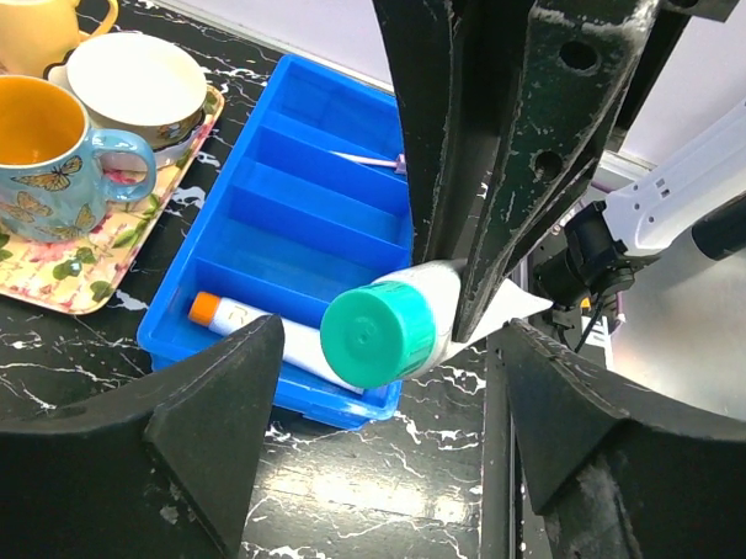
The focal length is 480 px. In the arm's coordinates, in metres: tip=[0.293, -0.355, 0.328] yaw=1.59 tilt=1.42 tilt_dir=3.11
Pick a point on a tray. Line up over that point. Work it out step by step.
Tray: pixel (72, 276)
Where the gripper would land: (389, 330)
Offset right in the picture: about -0.192 m
Offset up in the picture: about 0.146 m
Picture right, in the arm's axes = (cos(yaw), sin(yaw)) = (cos(1.59), sin(1.59)) = (-0.019, 1.000)
Picture up, in the arm's axes = (-sin(yaw), cos(yaw)) = (-1.000, -0.019)
Move = offset right * picture right + offset up * picture up = -0.192 * (-0.019, 1.000) + 0.146 * (-1.000, -0.019) = (-0.142, -0.195) m
Target = tip + move = (0.293, -0.355) + (-0.142, -0.195) = (0.151, -0.550) m
Length of the move = sqrt((-0.142)^2 + (-0.195)^2) = 0.241 m
Lined up already (within 0.02 m)? 0.241 >= 0.02, so no
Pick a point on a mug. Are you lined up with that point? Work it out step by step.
Mug: pixel (56, 189)
Where the gripper would land: (389, 330)
Offset right in the picture: about -0.196 m
Offset up in the picture: about 0.174 m
Picture right, in the arm's axes = (cos(yaw), sin(yaw)) = (cos(1.59), sin(1.59)) = (-0.019, 1.000)
Picture up, in the arm's axes = (-sin(yaw), cos(yaw)) = (-1.000, -0.019)
Move = offset right * picture right + offset up * picture up = -0.196 * (-0.019, 1.000) + 0.174 * (-1.000, -0.019) = (-0.170, -0.199) m
Target = tip + move = (0.293, -0.355) + (-0.170, -0.199) = (0.123, -0.554) m
Length of the move = sqrt((-0.170)^2 + (-0.199)^2) = 0.262 m
Lined up (within 0.02 m)? 0.262 >= 0.02, so no
